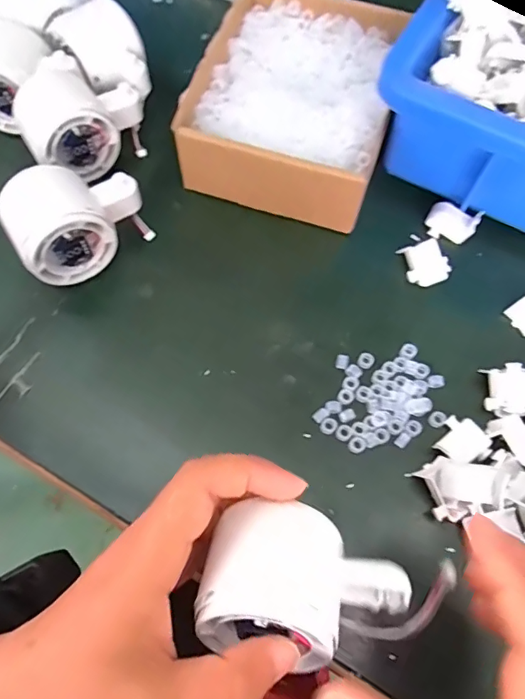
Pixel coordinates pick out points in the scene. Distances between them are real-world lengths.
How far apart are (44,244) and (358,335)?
201 mm

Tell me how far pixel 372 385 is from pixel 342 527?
8.8cm

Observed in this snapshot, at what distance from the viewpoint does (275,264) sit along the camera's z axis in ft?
1.154

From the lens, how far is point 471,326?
33.5cm

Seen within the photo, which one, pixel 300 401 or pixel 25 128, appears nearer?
pixel 300 401

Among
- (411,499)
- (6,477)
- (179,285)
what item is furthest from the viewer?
(6,477)

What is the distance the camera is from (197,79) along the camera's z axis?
353 millimetres

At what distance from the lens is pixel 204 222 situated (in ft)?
1.201

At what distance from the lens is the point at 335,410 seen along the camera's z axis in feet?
0.982

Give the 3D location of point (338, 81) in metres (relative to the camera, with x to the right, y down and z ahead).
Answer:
(0.056, -0.200, 0.381)

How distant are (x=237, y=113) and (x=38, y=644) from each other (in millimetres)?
335

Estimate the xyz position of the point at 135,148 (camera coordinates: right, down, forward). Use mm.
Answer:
(-97, -152, 382)

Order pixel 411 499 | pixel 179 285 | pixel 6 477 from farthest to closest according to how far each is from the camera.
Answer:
pixel 6 477 → pixel 179 285 → pixel 411 499

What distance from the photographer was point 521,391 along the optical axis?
30.0 centimetres

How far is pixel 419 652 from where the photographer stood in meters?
0.246

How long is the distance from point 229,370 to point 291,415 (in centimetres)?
4.8

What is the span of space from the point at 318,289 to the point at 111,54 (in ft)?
0.753

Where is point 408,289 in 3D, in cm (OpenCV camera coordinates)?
(9.9, -4.1, 34.2)

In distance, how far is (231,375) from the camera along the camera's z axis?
0.314 metres

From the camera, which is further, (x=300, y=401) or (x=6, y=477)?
(x=6, y=477)

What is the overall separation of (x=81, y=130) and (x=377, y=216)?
0.702 feet

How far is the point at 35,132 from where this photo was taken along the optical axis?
1.186 ft

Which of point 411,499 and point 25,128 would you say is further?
point 25,128
